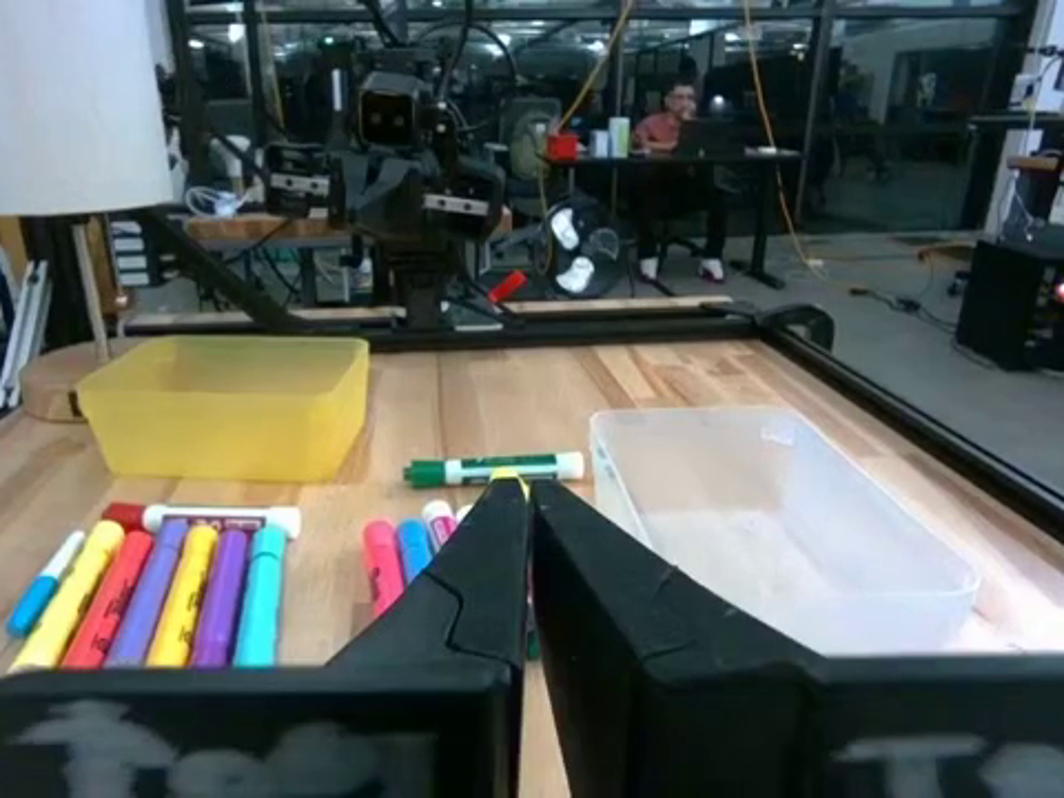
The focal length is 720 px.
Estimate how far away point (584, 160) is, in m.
3.831
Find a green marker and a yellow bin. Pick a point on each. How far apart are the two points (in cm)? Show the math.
Green marker: at (453, 475), depth ≈ 48.2 cm
Yellow bin: at (211, 408), depth ≈ 48.2 cm
Difference in the image plane ≈ 16.8 cm
Depth difference = 48.2 - 48.2 = 0.0 cm
Straight-line distance = sqrt(difference in the image plane^2 + depth difference^2) = sqrt(16.8^2 + 0.0^2) = 16.8 cm
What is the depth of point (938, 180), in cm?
448.5
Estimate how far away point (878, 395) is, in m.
0.594
